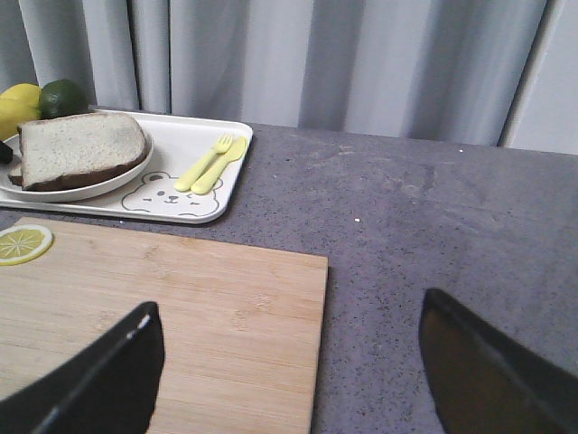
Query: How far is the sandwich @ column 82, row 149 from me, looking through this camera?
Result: Roughly 531 millimetres.
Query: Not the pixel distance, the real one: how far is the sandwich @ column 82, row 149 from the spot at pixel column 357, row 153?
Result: That's roughly 379 millimetres.
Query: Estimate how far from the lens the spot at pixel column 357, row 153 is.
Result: I'd estimate 677 millimetres.
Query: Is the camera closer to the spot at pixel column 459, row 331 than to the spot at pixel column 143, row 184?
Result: Yes
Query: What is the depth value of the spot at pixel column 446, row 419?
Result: Roughly 101 millimetres.
